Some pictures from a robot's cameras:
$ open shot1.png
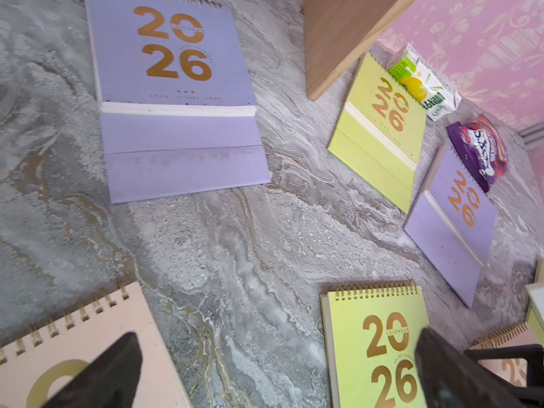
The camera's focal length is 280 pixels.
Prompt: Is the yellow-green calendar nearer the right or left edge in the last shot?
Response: Right

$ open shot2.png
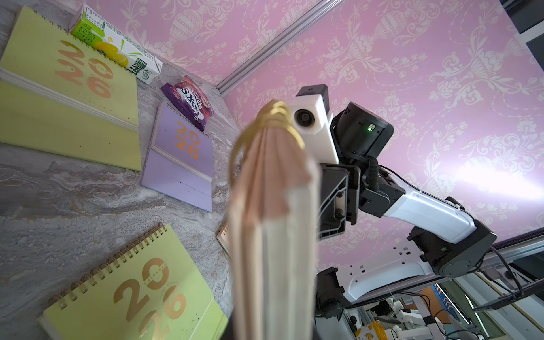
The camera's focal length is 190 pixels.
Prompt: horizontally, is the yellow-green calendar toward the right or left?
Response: Left

